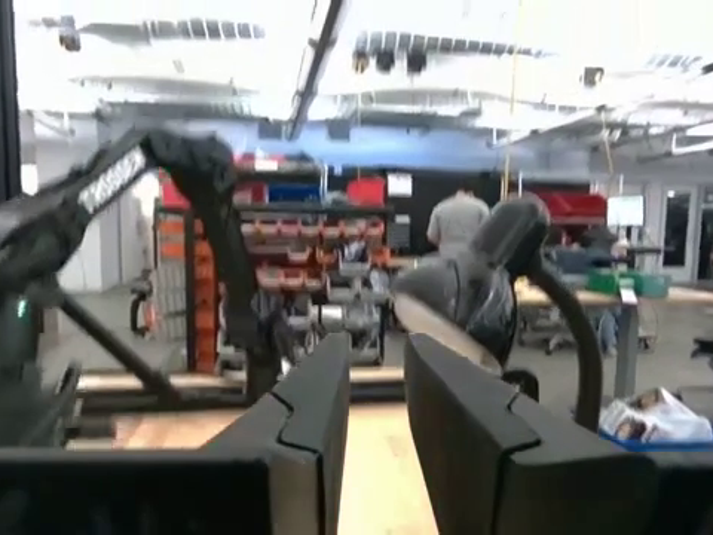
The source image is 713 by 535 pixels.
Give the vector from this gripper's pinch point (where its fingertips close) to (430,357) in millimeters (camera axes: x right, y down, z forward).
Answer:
(10, -2, -20)

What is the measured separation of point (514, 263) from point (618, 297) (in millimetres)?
2271

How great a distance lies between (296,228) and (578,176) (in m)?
3.928

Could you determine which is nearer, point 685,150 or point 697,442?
point 697,442

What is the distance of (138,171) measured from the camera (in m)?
0.506

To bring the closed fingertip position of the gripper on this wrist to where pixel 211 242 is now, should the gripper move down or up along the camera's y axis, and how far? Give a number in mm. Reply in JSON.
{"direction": "up", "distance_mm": 52}

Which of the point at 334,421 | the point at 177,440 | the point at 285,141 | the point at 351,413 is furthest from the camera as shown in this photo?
the point at 285,141

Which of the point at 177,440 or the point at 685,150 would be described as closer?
the point at 177,440

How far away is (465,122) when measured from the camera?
4998mm

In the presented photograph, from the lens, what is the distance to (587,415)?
0.467 m

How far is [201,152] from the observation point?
57.0 centimetres

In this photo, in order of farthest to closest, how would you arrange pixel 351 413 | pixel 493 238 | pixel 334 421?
pixel 351 413 > pixel 493 238 > pixel 334 421

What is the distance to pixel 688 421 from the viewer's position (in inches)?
85.76

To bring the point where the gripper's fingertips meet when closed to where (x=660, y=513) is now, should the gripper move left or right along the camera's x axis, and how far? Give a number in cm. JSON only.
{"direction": "right", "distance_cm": 1.8}

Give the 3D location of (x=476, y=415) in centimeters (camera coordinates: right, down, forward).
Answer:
(1.6, 2.0, 6.7)

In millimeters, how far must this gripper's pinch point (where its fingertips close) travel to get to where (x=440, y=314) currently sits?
305

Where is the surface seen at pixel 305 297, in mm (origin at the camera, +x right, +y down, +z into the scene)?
(-242, 141, 2219)

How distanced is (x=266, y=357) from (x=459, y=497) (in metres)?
0.671

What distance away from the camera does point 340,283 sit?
2.237 metres

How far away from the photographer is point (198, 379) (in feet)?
2.608

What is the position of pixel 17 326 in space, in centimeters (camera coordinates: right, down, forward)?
(-27.7, 4.8, 37.2)

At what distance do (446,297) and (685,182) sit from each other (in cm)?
577.6

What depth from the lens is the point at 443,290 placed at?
41.5 cm

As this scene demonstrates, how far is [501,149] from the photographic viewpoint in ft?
16.543

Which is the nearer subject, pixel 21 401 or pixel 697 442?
pixel 21 401

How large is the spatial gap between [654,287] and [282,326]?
7.994 feet

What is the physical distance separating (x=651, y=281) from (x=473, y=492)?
288.4 cm
